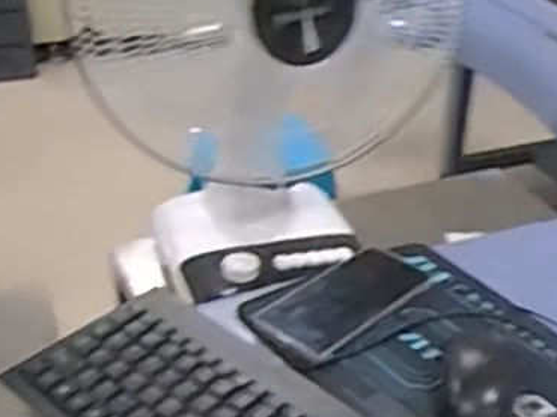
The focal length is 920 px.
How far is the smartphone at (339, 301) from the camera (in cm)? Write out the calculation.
Edge pixels: (272, 347), (406, 262)
Real span across the view ≈ 13.4 cm
Span in the image = √((406 − 272)² + (347 − 262)²) = 159 px
Depth = focal length × real span ÷ span in the image = 920 × 13.4 ÷ 159 = 77.5 cm
